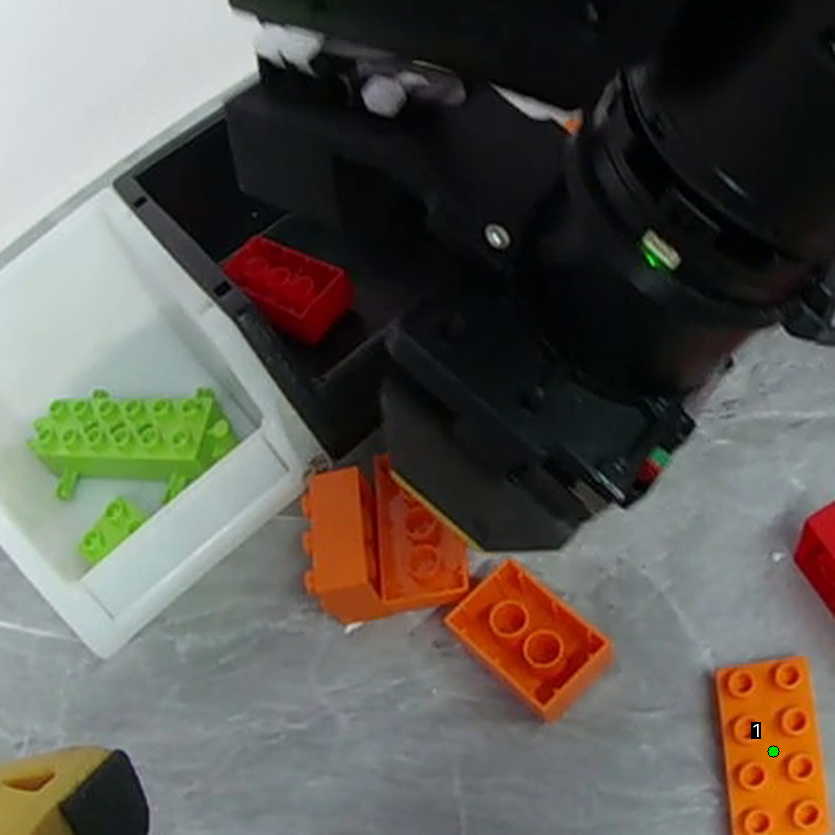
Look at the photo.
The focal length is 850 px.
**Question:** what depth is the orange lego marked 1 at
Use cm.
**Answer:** 24.5

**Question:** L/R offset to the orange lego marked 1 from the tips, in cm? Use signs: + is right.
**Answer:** 8.4

